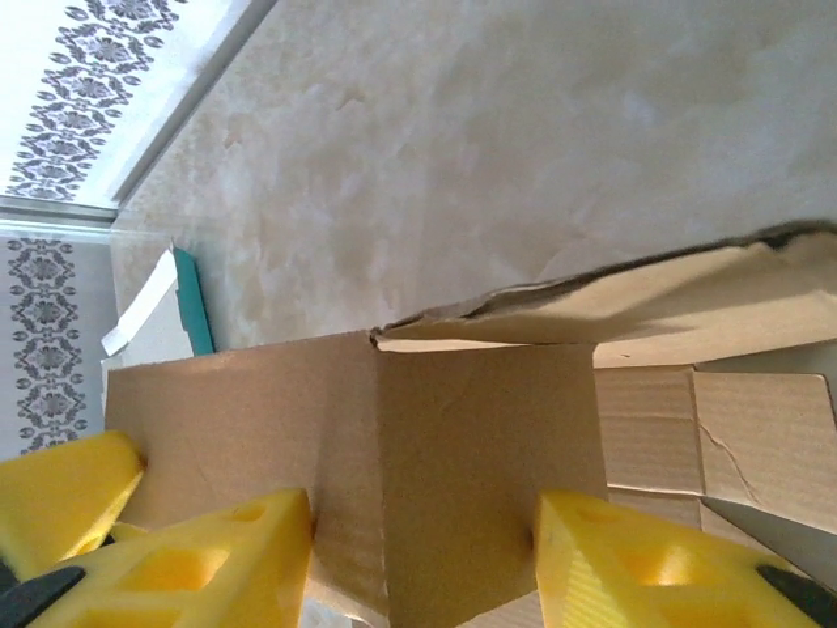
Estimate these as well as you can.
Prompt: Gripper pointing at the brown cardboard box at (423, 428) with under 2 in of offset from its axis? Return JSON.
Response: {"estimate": true}

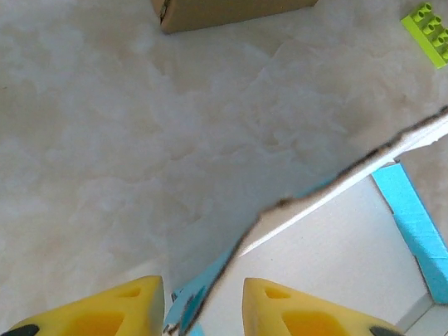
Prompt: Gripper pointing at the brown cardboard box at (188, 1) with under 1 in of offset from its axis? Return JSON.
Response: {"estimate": false}

